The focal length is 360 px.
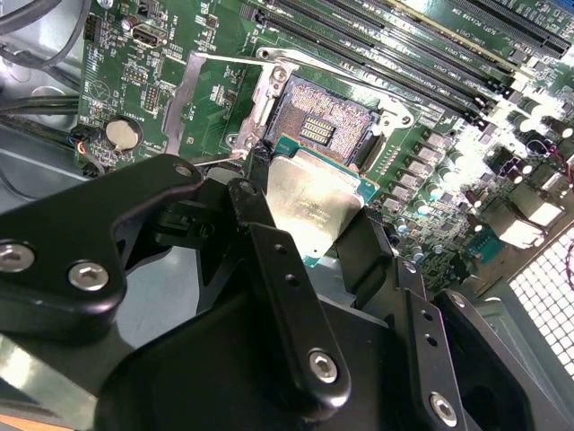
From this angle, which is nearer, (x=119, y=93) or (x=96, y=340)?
(x=96, y=340)

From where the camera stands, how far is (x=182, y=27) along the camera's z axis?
0.632 feet

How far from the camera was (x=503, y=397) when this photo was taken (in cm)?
8.7

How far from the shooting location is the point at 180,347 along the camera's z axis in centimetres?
6.3

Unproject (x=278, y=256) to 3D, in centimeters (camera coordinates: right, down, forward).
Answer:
(-0.2, 1.0, 8.6)

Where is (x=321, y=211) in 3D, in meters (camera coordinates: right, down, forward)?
(0.015, -0.001, 0.147)

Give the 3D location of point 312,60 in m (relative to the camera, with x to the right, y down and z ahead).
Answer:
(0.015, -0.086, 0.199)

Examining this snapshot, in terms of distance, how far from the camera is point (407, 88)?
20.7 centimetres

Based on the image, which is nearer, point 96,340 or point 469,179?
point 96,340

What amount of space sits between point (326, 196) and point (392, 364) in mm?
74

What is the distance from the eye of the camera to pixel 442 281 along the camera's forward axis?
0.970ft

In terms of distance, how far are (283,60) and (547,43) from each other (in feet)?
0.459

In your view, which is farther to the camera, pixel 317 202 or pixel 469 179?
pixel 469 179

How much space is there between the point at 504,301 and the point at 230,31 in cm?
24.8

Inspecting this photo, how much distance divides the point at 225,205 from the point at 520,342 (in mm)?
214

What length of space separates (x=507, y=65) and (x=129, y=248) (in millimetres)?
187

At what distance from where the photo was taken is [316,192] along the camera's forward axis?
14.1 centimetres

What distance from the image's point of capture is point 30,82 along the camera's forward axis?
22.7cm

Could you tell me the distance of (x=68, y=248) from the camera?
6.5 cm

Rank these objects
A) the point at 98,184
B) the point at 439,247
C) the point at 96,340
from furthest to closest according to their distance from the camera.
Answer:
the point at 439,247 > the point at 98,184 > the point at 96,340

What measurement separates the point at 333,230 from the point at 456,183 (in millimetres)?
137

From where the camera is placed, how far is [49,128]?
0.802 feet

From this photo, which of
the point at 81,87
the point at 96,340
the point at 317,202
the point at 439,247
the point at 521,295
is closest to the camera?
the point at 96,340
